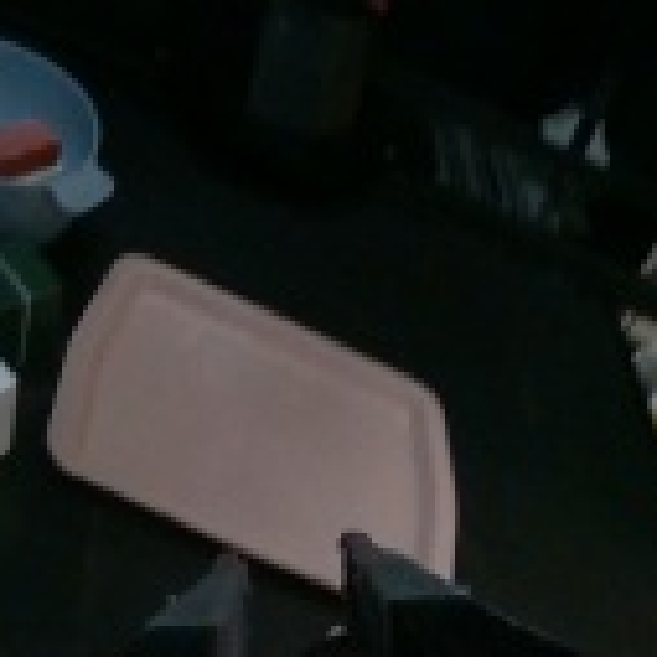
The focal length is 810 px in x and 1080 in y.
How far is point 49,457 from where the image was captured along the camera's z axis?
0.364 m

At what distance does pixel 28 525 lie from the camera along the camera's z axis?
0.340 metres

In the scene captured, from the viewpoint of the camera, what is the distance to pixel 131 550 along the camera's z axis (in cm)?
35.1

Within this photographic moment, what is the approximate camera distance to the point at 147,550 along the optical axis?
35.4 cm

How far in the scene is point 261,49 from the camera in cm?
61.1
